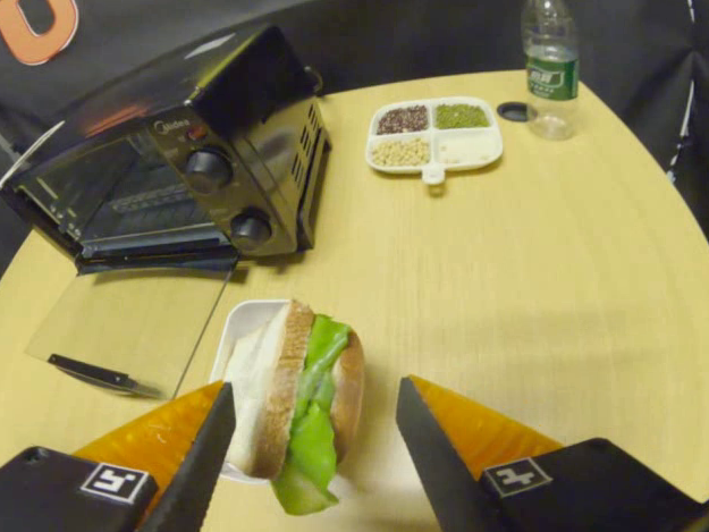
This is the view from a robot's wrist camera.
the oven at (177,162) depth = 23.0 cm
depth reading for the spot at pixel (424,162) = 35.7 cm
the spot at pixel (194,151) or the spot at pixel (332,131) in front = The spot at pixel (194,151)
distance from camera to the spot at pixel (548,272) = 26.0 cm
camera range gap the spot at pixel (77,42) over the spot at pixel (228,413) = 32.0 cm
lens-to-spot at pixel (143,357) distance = 30.9 cm
